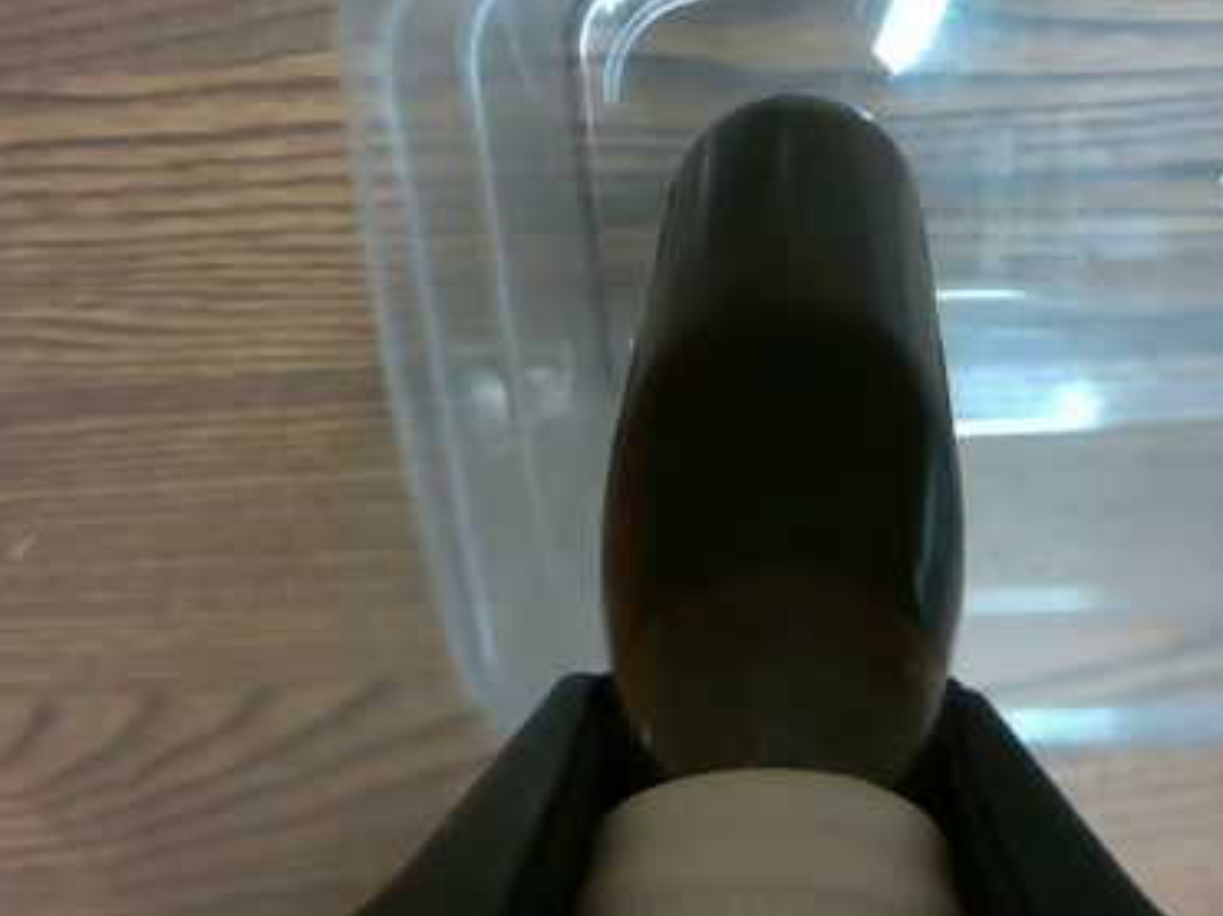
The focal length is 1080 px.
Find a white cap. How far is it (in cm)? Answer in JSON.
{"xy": [756, 858], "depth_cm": 6.6}
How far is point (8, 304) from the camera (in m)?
0.252
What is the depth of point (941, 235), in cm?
24.4
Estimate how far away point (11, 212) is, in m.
0.244
